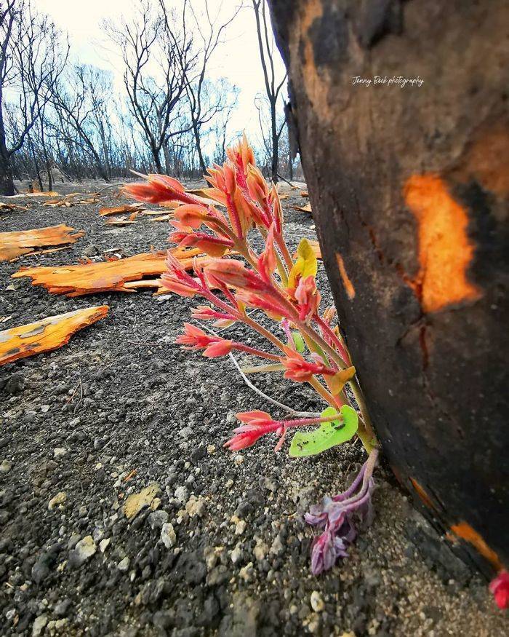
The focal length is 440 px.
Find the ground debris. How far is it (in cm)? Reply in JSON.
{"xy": [105, 273], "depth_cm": 74.8}
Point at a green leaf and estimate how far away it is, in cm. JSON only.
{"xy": [326, 433], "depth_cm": 25.6}
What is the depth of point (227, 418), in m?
0.360
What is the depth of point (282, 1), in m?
0.171
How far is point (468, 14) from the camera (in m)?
0.133
